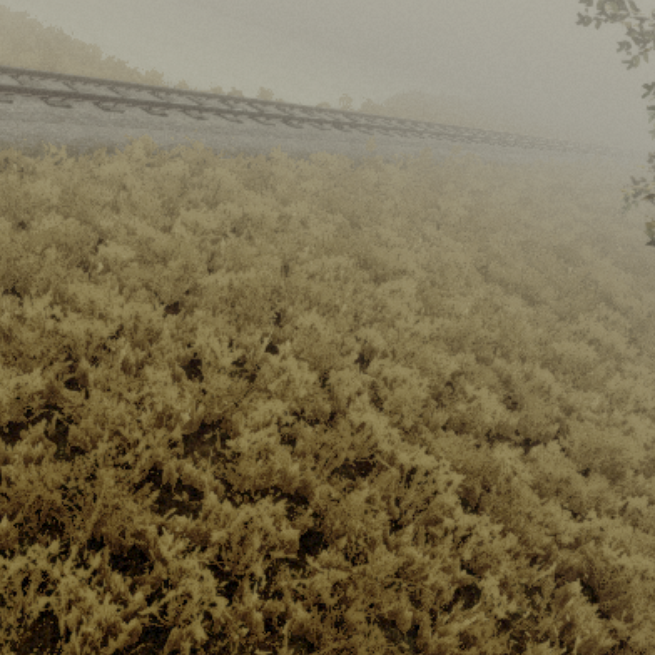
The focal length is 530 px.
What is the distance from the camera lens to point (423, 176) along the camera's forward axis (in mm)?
17136

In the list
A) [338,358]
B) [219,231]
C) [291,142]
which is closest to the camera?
[338,358]

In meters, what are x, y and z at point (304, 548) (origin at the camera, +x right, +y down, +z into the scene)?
(-0.21, 1.89, 4.55)

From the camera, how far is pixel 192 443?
508 centimetres

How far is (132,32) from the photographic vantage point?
109 ft

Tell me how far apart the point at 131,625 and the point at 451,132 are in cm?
2399

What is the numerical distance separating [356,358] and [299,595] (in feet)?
11.0

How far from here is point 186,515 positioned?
4.38 metres

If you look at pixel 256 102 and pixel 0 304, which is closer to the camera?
pixel 0 304

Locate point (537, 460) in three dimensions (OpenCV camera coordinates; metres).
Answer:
(2.38, 1.54, 6.53)

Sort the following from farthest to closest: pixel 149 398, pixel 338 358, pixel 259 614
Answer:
pixel 338 358
pixel 149 398
pixel 259 614

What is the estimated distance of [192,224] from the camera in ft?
27.2

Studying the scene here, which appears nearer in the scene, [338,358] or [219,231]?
[338,358]

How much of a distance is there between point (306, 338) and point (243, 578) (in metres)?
3.24

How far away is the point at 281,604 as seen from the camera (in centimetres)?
375

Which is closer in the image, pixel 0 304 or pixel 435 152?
pixel 0 304

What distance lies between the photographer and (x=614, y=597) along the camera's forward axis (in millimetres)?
5106

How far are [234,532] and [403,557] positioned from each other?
1.36 metres

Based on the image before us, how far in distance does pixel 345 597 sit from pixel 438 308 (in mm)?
5300

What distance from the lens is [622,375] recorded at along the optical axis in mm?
9020
